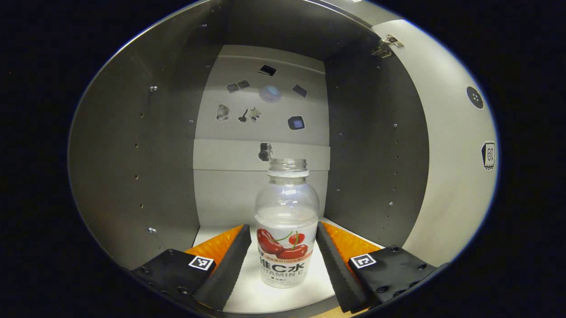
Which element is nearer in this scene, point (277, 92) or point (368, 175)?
point (368, 175)

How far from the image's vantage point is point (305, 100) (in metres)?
0.385

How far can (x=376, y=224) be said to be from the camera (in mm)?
218

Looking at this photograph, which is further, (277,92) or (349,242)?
(277,92)

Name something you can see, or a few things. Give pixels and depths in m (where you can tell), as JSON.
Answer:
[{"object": "white cabinet shelf", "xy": [273, 300]}, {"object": "bottle", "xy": [286, 230], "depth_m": 0.107}]

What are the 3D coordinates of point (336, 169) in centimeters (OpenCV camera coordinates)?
(14.0, 3.1, 36.5)

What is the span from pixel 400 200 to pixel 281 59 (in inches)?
20.80

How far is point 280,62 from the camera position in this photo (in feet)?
1.198

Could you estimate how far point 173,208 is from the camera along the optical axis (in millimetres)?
167

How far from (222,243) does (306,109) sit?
39.2 centimetres

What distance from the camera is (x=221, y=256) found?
0.256 feet

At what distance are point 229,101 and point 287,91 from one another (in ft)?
0.534

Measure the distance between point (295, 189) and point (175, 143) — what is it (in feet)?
0.684

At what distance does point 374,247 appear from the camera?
76mm

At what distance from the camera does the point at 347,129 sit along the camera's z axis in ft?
1.082

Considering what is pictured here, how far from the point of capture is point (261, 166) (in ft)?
1.075

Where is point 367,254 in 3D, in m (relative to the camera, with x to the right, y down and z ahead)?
(0.057, 0.074, 0.064)

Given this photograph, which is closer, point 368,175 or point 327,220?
point 368,175
